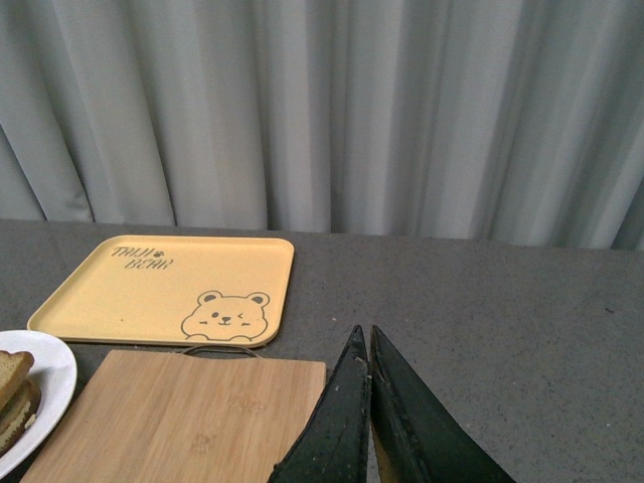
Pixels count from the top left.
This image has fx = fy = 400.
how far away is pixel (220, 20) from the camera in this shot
520 mm
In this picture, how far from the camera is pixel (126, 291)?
555 mm
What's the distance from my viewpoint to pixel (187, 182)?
666 mm
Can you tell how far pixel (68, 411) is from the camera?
378 mm
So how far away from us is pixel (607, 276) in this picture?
583 mm
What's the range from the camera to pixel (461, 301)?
534 mm
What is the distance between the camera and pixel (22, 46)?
561 mm
